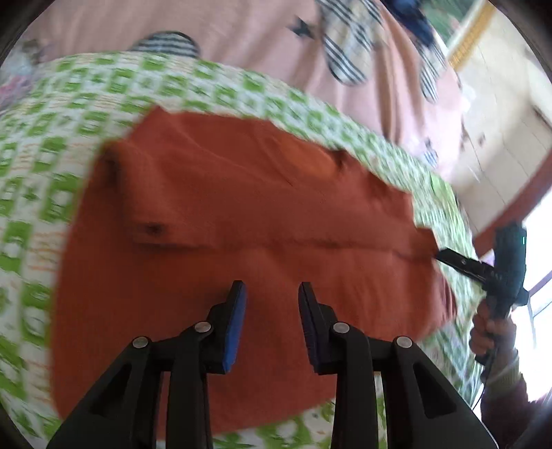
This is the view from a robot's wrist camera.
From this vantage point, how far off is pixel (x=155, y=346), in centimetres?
I'd say 6.9 cm.
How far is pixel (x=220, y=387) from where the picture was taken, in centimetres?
Estimated at 11.3 cm.
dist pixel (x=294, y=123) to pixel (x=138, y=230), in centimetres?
approx 28.1 cm
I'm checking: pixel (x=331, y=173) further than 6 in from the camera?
yes
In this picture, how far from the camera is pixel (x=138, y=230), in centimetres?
Approximately 13.1 cm.
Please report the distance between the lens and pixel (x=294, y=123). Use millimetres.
Roughly 308 mm.
